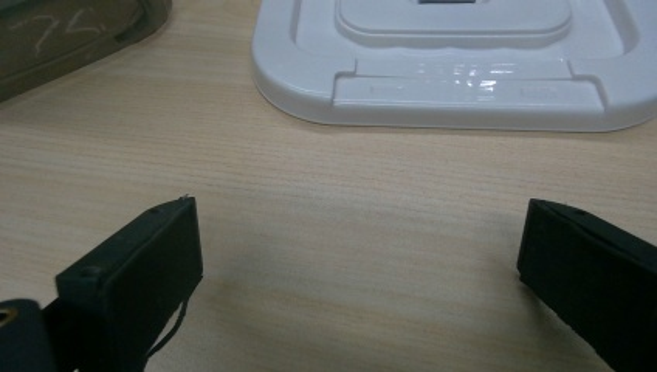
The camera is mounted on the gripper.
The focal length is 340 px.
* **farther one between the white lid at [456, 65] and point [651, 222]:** The white lid at [456, 65].
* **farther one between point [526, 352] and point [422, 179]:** Point [422, 179].
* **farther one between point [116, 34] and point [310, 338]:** Point [116, 34].
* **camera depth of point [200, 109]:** 5 in.
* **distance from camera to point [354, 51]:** 6 in.
